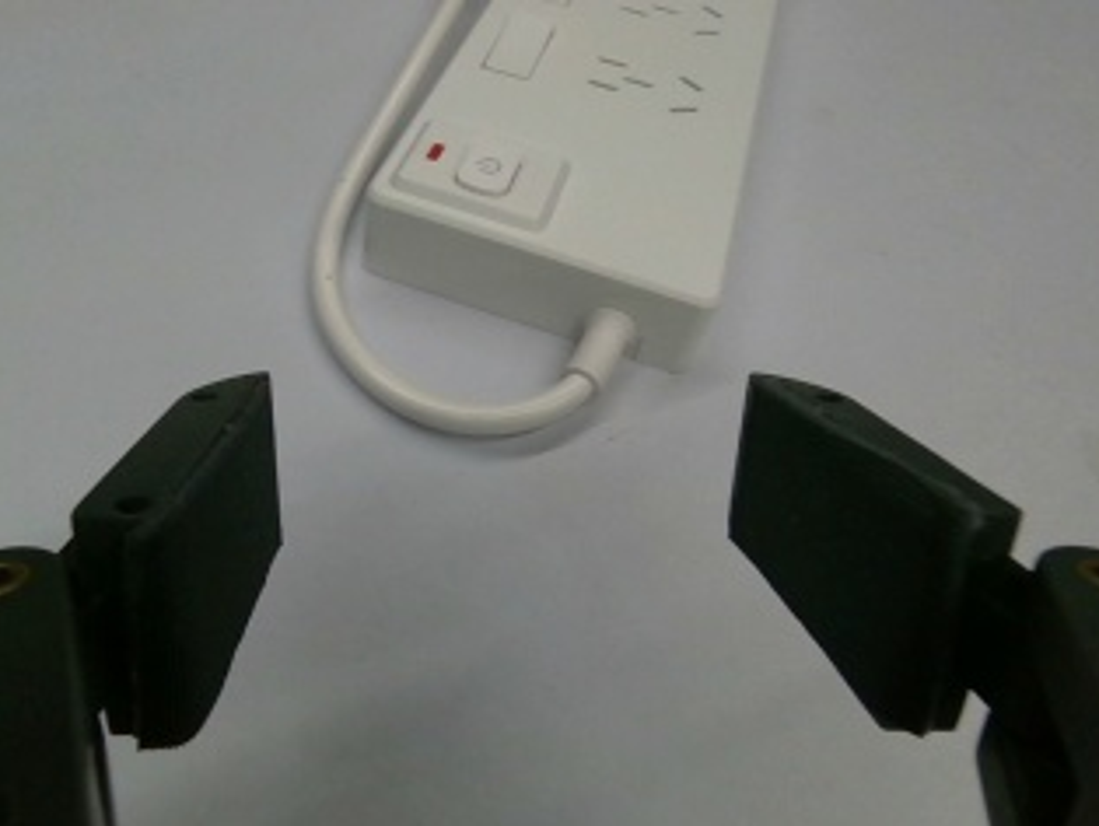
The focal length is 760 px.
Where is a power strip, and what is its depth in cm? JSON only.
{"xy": [554, 190], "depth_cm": 18.3}
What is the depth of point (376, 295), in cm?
19.3
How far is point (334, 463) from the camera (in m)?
0.166
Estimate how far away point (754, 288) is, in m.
0.207
